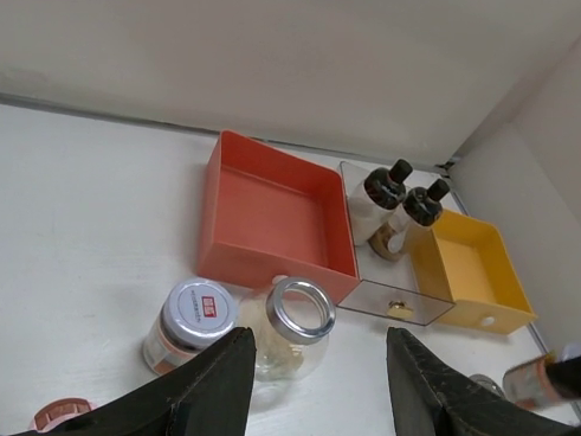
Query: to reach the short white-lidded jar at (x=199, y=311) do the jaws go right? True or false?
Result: false
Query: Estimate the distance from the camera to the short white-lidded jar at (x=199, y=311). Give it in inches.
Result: The depth is 15.5 inches.
